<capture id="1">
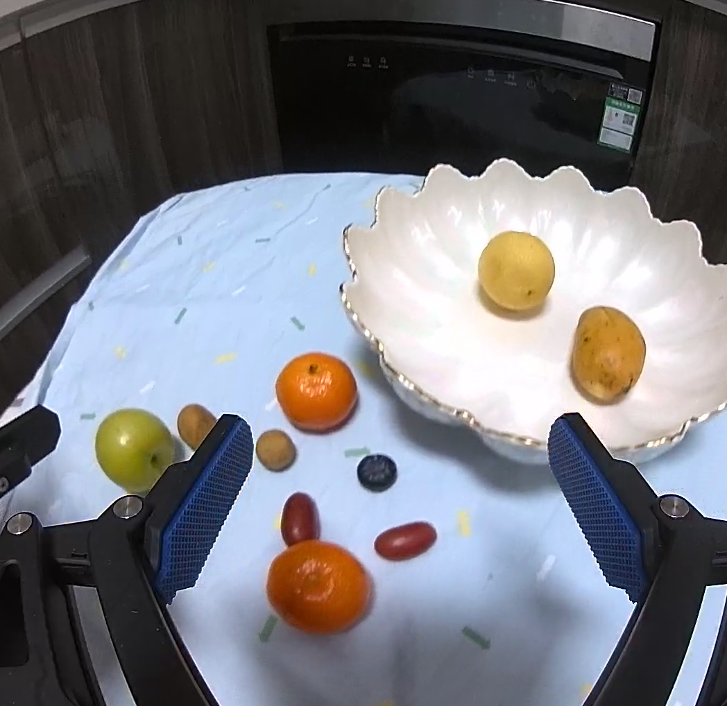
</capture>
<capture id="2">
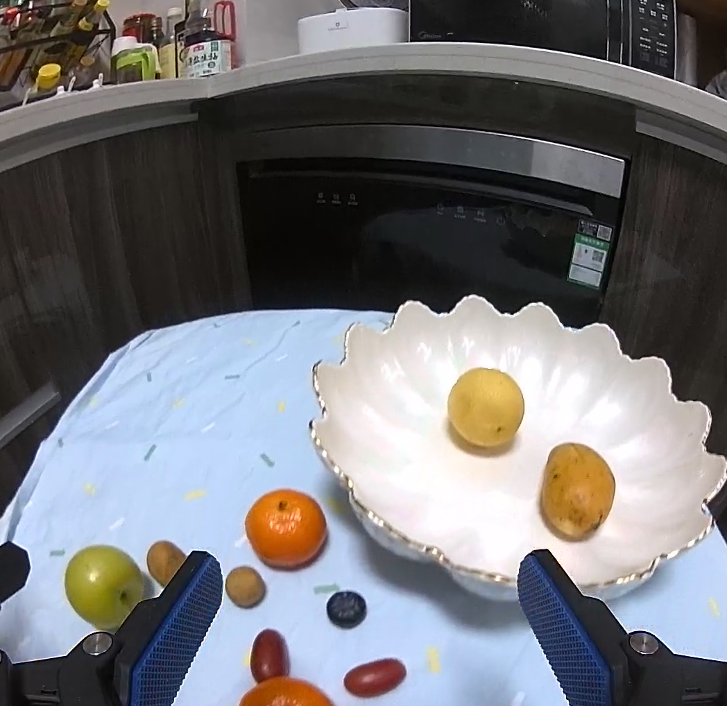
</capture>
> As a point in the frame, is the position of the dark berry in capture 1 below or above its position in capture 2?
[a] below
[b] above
[b] above
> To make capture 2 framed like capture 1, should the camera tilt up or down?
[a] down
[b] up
[a] down
